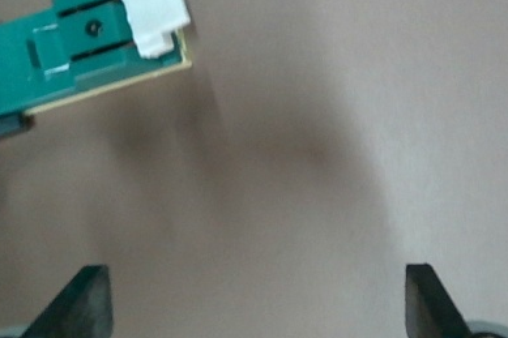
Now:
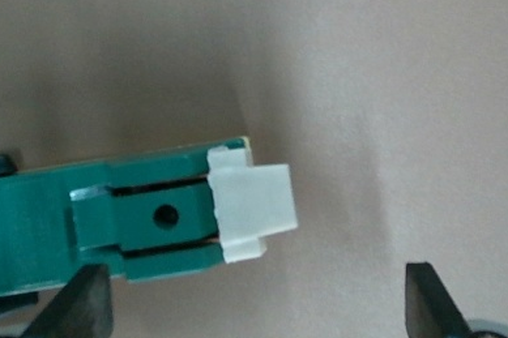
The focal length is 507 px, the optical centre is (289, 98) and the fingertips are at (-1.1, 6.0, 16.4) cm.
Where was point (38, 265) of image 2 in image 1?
[16, 88]
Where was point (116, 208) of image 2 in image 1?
[61, 32]
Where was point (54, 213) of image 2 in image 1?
[22, 48]
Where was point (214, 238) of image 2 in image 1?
[130, 40]
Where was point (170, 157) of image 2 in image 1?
out of view
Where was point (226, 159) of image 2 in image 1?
out of view
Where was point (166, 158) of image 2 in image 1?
out of view
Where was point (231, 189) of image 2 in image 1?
[137, 0]
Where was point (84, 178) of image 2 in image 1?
[41, 19]
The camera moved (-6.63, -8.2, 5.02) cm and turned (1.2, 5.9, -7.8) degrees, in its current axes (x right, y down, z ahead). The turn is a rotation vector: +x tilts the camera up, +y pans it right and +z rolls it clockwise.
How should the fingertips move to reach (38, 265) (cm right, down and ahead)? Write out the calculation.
In image 1: (16, 88)
Lens distortion: small
With the camera's turn undone = (16, 88) rotated by (-1.2, -5.9, 7.8) degrees = (-52, 55)
Shift in y = 55 - 265 = -210 px
Pixels from centre = 55 - 98 = -43 px
Depth = (focal length · move down - pixels from centre · move ahead) / shift = (507 · (-8.2) - (-43) · 5.02) / (-210) = (-4157.4 - (-215.86)) / (-210) = -3941.54 / (-210) = 18.8 cm
Right of the camera = (x - centre x) · depth / focal length = (38 - 289) · 18.8 / 507 = -9.3 cm
Down from the camera = (y - centre y) · depth / focal length = (265 - 98) · 18.8 / 507 = 6.2 cm
Offset = (right, down, depth) - fingertips = (-9.3, 6.2, 18.8) - (-1.1, 6.0, 16.4) = (-8.2, 0.2, 2.4) cm
Between the fingers? no
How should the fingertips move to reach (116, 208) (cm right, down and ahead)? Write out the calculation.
In image 1: (61, 32)
Lens distortion: small
With the camera's turn undone = (61, 32) rotated by (-1.2, -5.9, 7.8) degrees = (7, 4)
Shift in y = 4 - 208 = -204 px
Pixels from centre = 4 - 98 = -94 px
Depth = (focal length · move down - pixels from centre · move ahead) / shift = (507 · (-8.2) - (-94) · 5.02) / (-204) = (-4157.4 - (-471.88)) / (-204) = -3685.52 / (-204) = 18.1 cm
Right of the camera = (x - centre x) · depth / focal length = (116 - 289) · 18.1 / 507 = -6.2 cm
Down from the camera = (y - centre y) · depth / focal length = (208 - 98) · 18.1 / 507 = 3.9 cm
Offset = (right, down, depth) - fingertips = (-6.2, 3.9, 18.1) - (-1.1, 6.0, 16.4) = (-5.1, -2.1, 1.7) cm
Between the fingers? no
